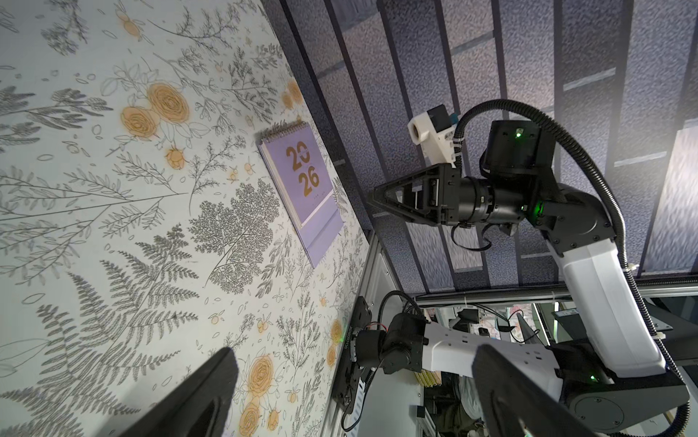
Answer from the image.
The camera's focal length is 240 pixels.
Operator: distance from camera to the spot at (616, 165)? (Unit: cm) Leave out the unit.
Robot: 48.9
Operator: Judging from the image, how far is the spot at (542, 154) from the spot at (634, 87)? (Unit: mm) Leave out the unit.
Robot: 322
